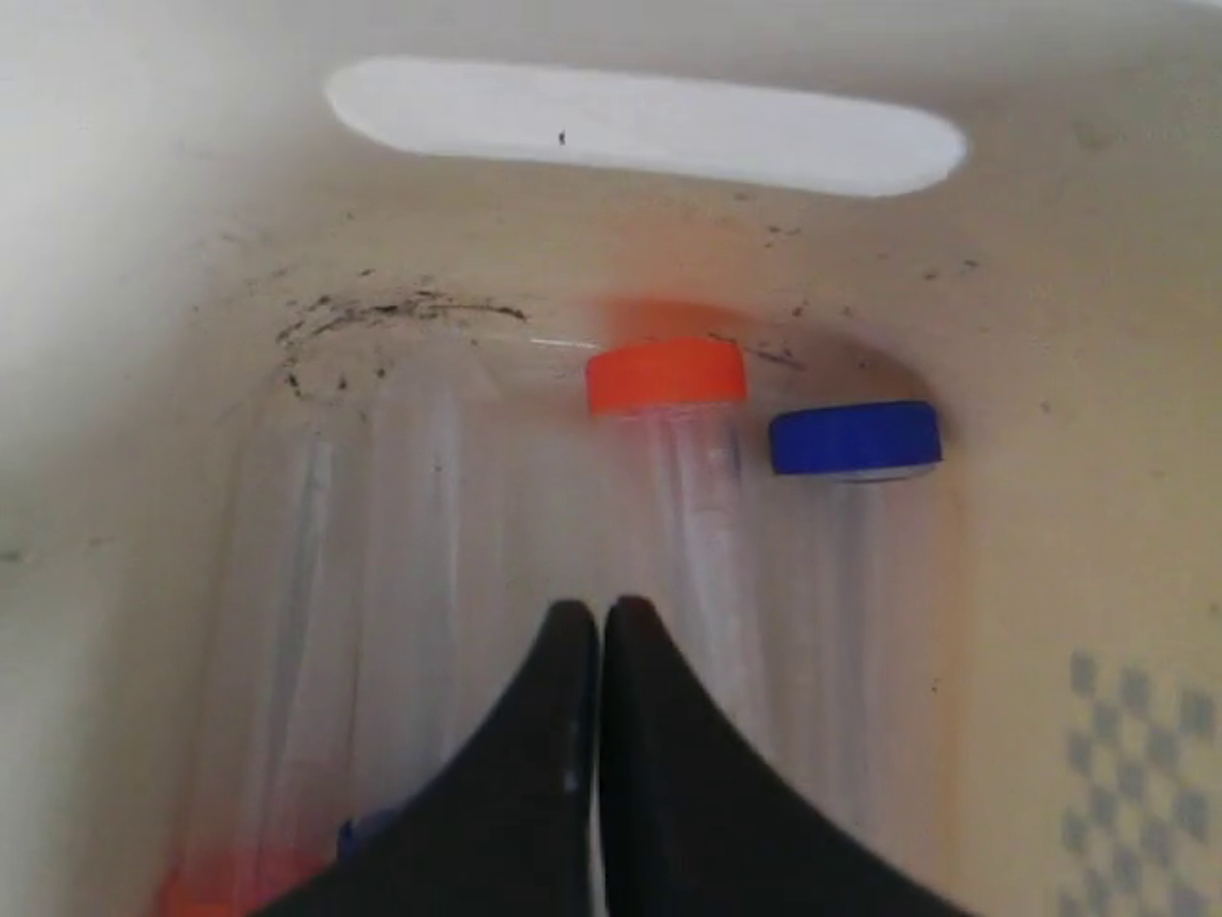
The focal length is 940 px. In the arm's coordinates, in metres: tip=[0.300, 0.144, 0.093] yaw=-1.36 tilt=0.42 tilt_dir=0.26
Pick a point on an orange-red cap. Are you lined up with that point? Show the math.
Orange-red cap: at (680, 371)
Spot straight below the gripper: (605, 584)
Gap right in the image: about 0.015 m
Gap up in the image: about 0.046 m
Image right, in the arm's axes = (cos(yaw), sin(yaw)) = (cos(-1.36), sin(-1.36)) = (0.209, -0.978)
Image up, in the arm's axes = (-sin(yaw), cos(yaw)) = (0.978, 0.209)
Move = gap right * image right + gap up * image up = 0.015 * (0.209, -0.978) + 0.046 * (0.978, 0.209) = (0.048, -0.005) m
New position = tip + move = (0.300, 0.144) + (0.048, -0.005) = (0.348, 0.139) m
Distance to move = sqrt(0.048^2 + (-0.005)^2) = 0.048 m
Lined up (within 0.02 m)? 0.048 >= 0.02, so no
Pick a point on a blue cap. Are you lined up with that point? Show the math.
Blue cap: at (888, 434)
Spot straight below the gripper: (605, 584)
Gap right in the image: about 0.059 m
Gap up in the image: about 0.035 m
Image right, in the arm's axes = (cos(yaw), sin(yaw)) = (cos(-1.36), sin(-1.36)) = (0.209, -0.978)
Image up, in the arm's axes = (-sin(yaw), cos(yaw)) = (0.978, 0.209)
Move = gap right * image right + gap up * image up = 0.059 * (0.209, -0.978) + 0.035 * (0.978, 0.209) = (0.047, -0.050) m
New position = tip + move = (0.300, 0.144) + (0.047, -0.050) = (0.347, 0.094) m
Distance to move = sqrt(0.047^2 + (-0.050)^2) = 0.069 m
Lined up (within 0.02 m)? 0.069 >= 0.02, so no
